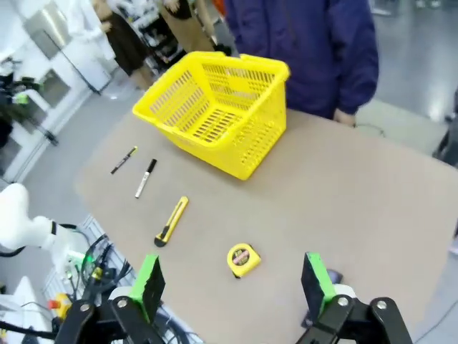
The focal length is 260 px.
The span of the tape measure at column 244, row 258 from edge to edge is 6.0 cm.
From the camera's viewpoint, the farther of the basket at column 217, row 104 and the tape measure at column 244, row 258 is the basket.
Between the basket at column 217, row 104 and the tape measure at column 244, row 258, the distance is 50.1 cm.
